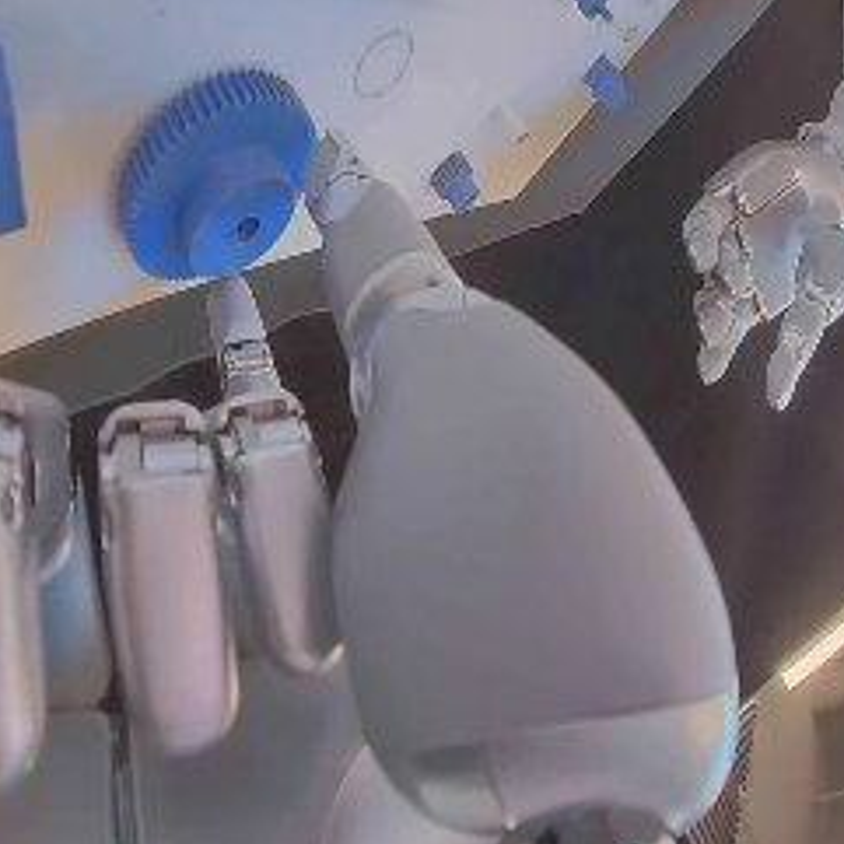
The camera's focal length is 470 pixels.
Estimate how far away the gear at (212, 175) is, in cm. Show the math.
Actual size ≈ 5.3 cm
Edges: (177, 280), (247, 71)
Size in pixels = √((247 − 177)² + (280 − 71)²) = 220 px
Depth = focal length × actual size / size in pixels = 470 × 5.3 / 220 = 11.3 cm
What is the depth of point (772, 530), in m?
0.857
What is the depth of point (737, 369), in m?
0.864
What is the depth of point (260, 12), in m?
0.100
